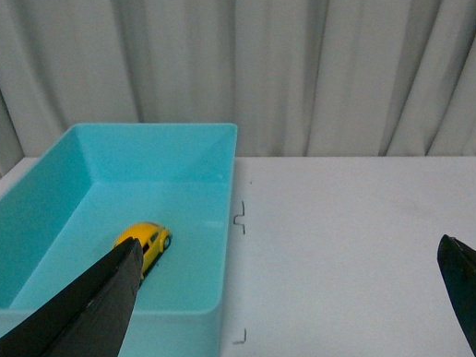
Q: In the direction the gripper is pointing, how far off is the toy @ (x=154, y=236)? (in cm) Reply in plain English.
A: Along where the gripper points, the separation between its tips and the toy @ (x=154, y=236) is 23.5 centimetres.
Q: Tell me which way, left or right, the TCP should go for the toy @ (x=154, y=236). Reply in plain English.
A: Aligning the TCP with the toy @ (x=154, y=236) requires a shift to the left.
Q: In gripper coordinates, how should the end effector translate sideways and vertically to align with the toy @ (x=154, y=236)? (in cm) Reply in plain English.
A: Aligning the claw with the toy @ (x=154, y=236) in the tool frame takes 11.6 centimetres left and 20.5 centimetres down.
